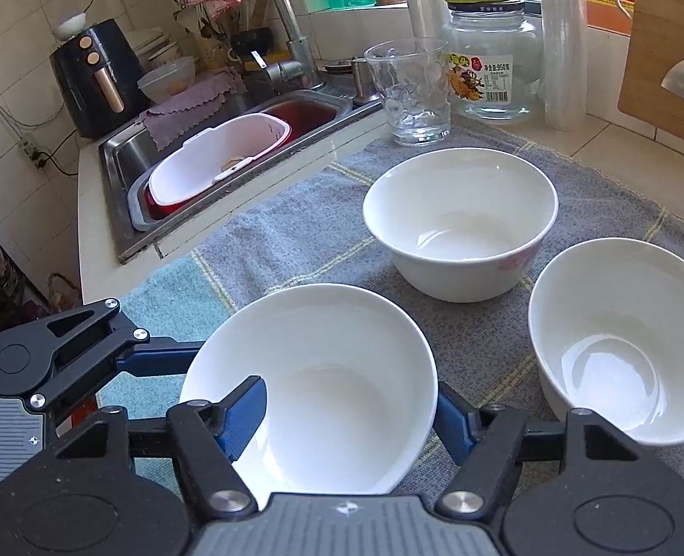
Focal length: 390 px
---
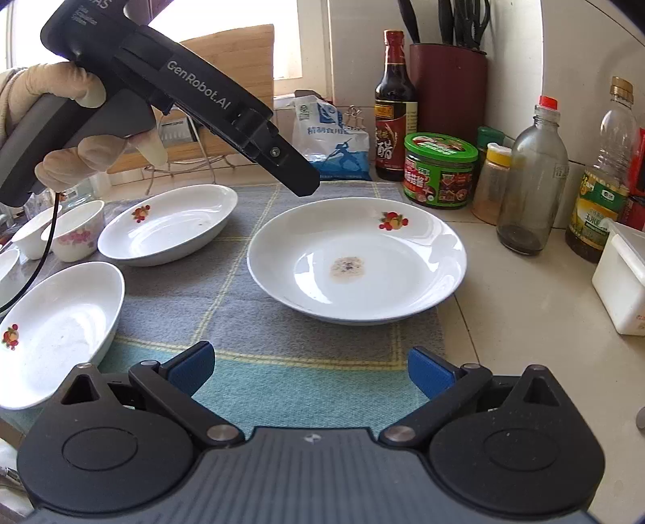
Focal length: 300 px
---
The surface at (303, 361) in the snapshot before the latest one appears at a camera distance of 16.9 centimeters.
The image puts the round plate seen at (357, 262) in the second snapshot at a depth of 26.9 centimeters.
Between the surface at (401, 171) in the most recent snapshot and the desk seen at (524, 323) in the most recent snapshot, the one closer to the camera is the desk seen at (524, 323) in the most recent snapshot.
